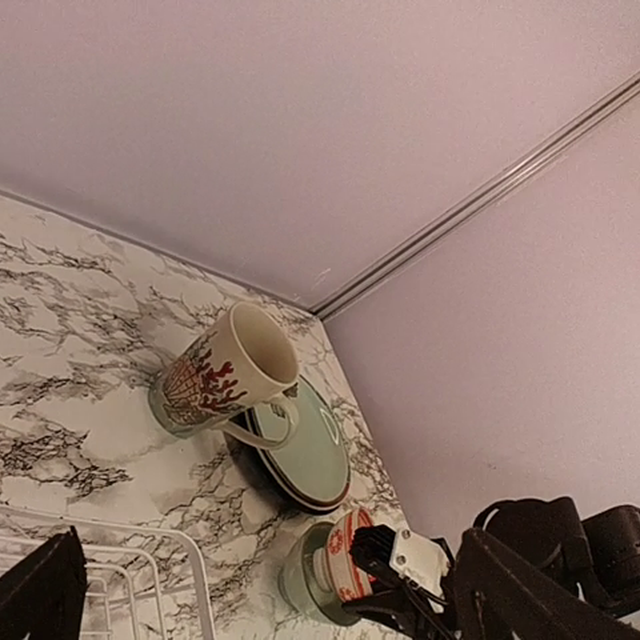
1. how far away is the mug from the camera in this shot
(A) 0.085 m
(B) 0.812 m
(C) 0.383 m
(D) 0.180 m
C
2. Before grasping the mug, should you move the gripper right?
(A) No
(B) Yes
A
